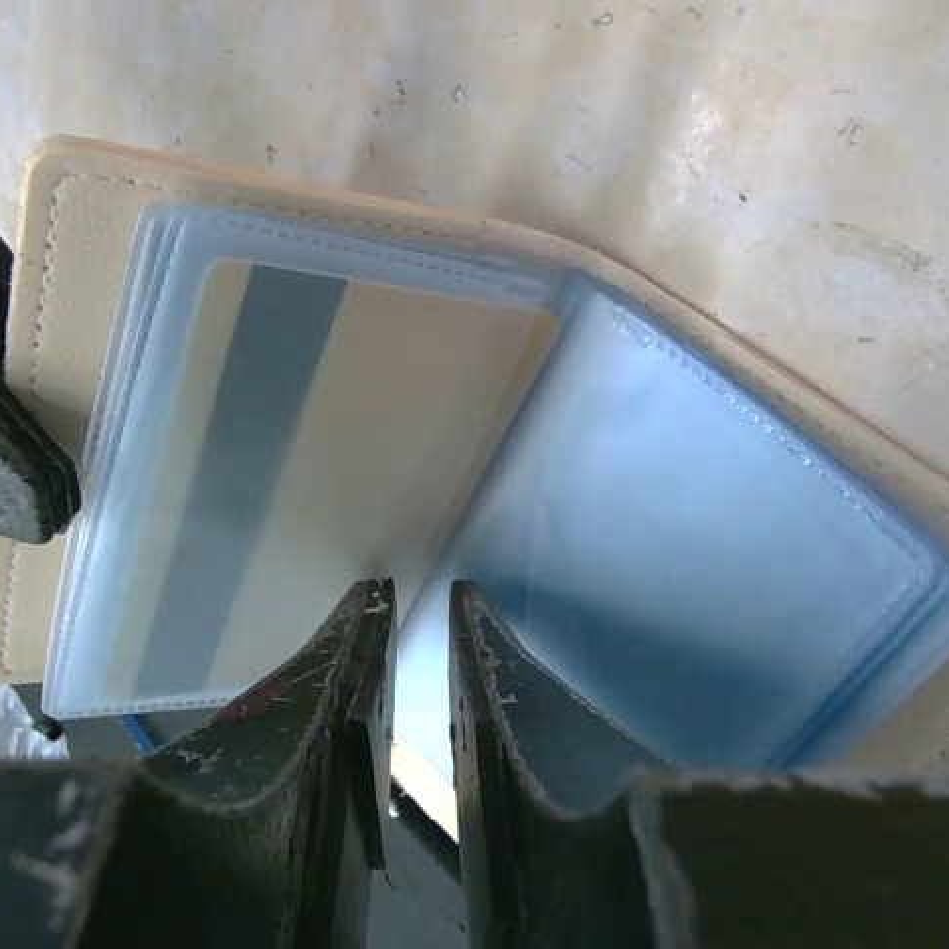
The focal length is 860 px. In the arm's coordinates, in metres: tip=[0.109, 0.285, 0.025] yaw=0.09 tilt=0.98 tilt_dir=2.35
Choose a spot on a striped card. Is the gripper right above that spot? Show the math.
Striped card: at (261, 465)
Where the gripper would land: (472, 580)
Error right in the image ≈ -0.006 m
Error up in the image ≈ 0.026 m
Image right, in the arm's axes = (cos(yaw), sin(yaw)) = (cos(0.09), sin(0.09)) = (0.996, 0.090)
Image up, in the arm's axes = (-sin(yaw), cos(yaw)) = (-0.090, 0.996)
Move = error right · image right + error up · image up = -0.006 · (0.996, 0.090) + 0.026 · (-0.090, 0.996) = (-0.008, 0.025) m
Target = tip + move = (0.109, 0.285) + (-0.008, 0.025) = (0.101, 0.310) m
Length of the move = √((-0.008)² + 0.025²) = 0.026 m
Lined up (within 0.02 m)? 0.026 ≥ 0.02, so no
